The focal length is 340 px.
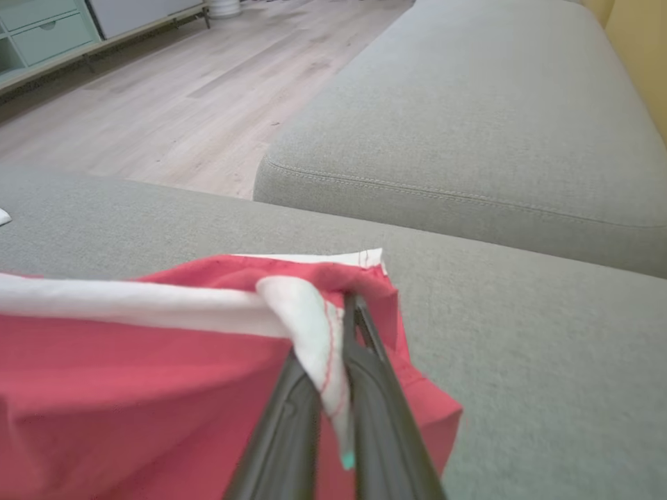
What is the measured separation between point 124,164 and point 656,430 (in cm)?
147.9

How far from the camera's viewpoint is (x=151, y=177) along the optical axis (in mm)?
1160

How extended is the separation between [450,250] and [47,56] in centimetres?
230.4

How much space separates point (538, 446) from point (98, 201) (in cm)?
44.8

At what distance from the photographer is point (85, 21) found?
1847 mm

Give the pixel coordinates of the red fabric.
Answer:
(62, 388)

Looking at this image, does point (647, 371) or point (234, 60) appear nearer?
point (647, 371)

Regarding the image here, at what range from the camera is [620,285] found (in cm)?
25.7

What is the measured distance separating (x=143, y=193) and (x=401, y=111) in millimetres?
355

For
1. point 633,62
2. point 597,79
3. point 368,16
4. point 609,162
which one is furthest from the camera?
point 368,16

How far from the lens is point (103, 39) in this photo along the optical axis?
1948 mm

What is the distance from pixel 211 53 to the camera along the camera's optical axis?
2.167m

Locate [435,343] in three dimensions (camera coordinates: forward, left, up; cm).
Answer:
(21.1, -6.4, -5.9)

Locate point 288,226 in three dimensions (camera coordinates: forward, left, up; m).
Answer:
(0.327, 0.043, 0.022)

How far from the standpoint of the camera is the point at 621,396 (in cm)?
18.1

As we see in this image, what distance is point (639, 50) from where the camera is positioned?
28.25 inches

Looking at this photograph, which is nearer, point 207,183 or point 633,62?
point 633,62

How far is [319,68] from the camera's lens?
1.816 meters
